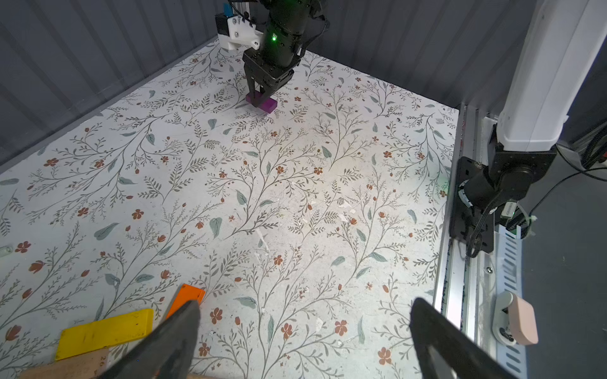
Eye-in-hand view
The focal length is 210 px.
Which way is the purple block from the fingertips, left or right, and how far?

7.7 cm left

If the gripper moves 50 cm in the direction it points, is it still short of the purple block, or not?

No

